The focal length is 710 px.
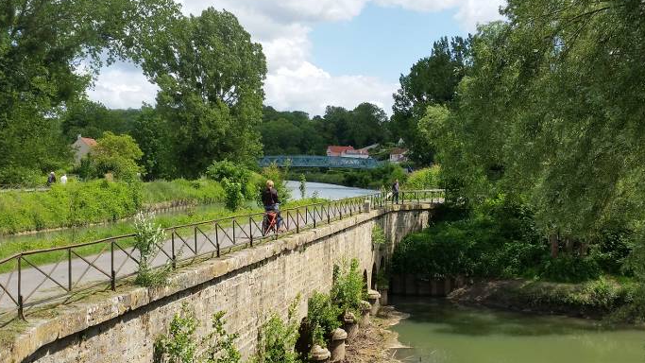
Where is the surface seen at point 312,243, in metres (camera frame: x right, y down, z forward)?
(-0.26, 1.49, 17.07)

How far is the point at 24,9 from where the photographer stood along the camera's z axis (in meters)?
28.2

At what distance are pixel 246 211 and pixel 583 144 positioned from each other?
49.3ft

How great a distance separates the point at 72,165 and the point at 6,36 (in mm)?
12729

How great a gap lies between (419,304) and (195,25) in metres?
23.2

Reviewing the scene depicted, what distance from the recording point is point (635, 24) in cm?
863

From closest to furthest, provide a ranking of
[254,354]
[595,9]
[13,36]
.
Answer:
[595,9], [254,354], [13,36]

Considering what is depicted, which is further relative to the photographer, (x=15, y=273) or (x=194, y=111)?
(x=194, y=111)

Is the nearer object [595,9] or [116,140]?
[595,9]

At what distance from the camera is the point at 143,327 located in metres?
8.86

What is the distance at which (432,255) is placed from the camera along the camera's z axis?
30.4m

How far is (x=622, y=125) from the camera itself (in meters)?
8.90

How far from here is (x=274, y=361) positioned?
45.0 feet

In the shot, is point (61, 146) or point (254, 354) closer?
point (254, 354)

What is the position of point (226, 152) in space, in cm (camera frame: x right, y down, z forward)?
(-584, -174, 4278)

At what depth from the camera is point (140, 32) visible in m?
32.6

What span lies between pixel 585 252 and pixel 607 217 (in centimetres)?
1917

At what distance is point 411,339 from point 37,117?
57.1 feet

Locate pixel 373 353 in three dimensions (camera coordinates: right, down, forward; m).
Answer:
(1.40, 4.74, 19.63)

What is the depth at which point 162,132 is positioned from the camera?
43.7 meters

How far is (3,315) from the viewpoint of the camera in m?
7.26

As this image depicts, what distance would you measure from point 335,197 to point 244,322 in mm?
33808

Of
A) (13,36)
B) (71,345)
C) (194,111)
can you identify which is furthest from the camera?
(194,111)
